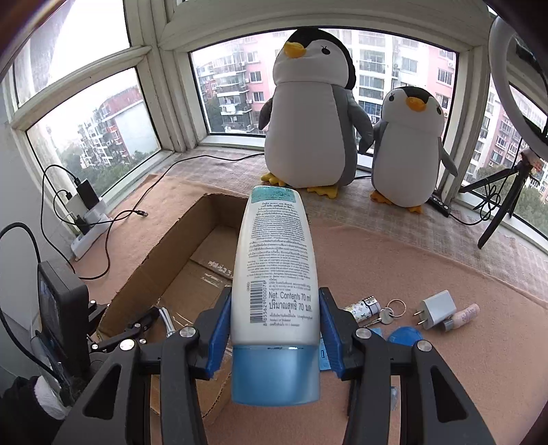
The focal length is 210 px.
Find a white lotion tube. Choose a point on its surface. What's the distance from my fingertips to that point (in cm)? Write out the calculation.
Where the fingertips would meet: at (276, 296), depth ≈ 12.9 cm
White lotion tube: at (274, 313), depth ≈ 9.2 cm
Forward = object depth − fingertip depth = 9.2 − 12.9 = -3.7 cm
Right of the fingertips ≈ -0.1 cm
Down from the fingertips ≈ -0.3 cm
Distance = √(forward² + right² + down²) = √((-3.7)² + (-0.1)² + (-0.3)²) = 3.7 cm
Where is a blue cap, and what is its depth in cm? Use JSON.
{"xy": [273, 374], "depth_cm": 7.9}
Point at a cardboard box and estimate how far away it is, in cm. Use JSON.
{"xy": [183, 275], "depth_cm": 28.1}
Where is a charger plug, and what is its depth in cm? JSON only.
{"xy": [438, 306], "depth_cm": 18.8}
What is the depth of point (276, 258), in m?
0.11
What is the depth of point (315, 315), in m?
0.10
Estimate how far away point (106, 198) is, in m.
0.43
